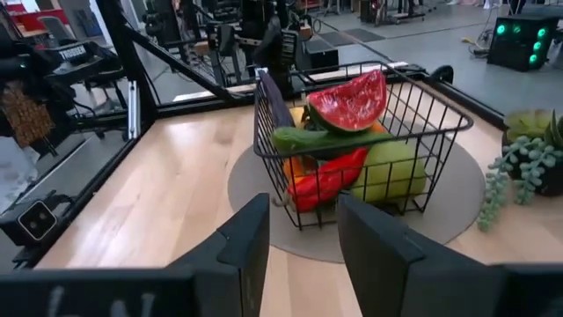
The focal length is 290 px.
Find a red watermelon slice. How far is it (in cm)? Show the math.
Pixel: (353, 99)
Edges: (342, 84), (360, 130)
Size in pixels = sqrt((360 - 342)^2 + (130 - 84)^2) = 49 px
True size: about 6.6 cm
Depth = focal length * true size / size in pixels = 290 * 6.6 / 49 = 39.1 cm
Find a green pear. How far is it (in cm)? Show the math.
Pixel: (392, 172)
Edges: (388, 142), (388, 202)
Size in pixels = 202 - 142 = 60 px
True size: about 7.5 cm
Depth = focal length * true size / size in pixels = 290 * 7.5 / 60 = 36.2 cm
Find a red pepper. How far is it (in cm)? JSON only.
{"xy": [330, 176], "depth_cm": 35.5}
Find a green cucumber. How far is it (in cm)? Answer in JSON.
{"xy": [318, 139], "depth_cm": 39.1}
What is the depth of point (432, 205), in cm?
36.7
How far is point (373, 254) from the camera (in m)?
0.077
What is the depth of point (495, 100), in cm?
235.7
